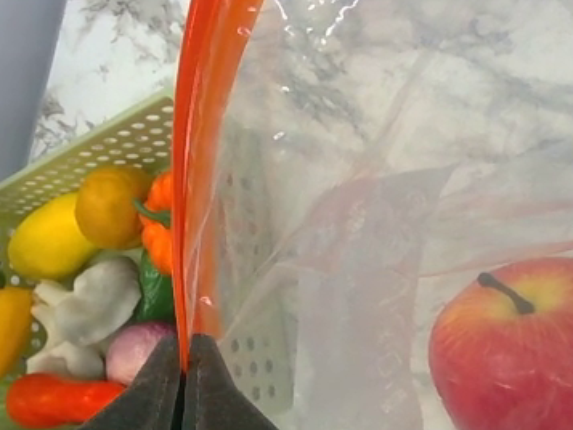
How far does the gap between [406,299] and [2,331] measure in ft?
0.985

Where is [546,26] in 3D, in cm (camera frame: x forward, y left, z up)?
(33.6, -12.8, 9.3)

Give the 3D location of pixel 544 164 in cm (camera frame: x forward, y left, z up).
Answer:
(33.1, -12.8, 2.4)

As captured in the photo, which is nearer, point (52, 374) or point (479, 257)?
point (479, 257)

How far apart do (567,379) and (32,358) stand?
397mm

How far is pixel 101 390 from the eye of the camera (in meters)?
0.405

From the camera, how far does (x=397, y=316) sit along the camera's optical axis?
14.38 inches

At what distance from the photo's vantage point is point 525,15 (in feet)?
1.123

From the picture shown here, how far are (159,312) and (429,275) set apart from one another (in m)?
0.184

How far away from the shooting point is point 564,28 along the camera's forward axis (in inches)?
13.03

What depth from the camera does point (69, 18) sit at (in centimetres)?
59.6

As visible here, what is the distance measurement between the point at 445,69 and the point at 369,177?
2.80 inches

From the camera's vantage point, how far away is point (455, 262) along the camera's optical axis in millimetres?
349

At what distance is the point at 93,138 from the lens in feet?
1.391

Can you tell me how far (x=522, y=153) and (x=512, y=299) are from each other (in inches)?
4.87

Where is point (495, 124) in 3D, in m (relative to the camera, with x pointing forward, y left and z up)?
(0.347, -0.108, 0.047)

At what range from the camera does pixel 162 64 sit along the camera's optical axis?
1.666 feet

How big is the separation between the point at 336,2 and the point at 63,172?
233 mm

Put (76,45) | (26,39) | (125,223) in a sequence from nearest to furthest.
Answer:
(125,223) < (76,45) < (26,39)

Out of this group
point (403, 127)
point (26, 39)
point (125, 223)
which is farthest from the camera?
point (26, 39)

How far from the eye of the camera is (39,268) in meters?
0.500

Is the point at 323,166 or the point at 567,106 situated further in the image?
the point at 323,166

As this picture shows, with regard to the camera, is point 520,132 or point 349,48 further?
point 349,48
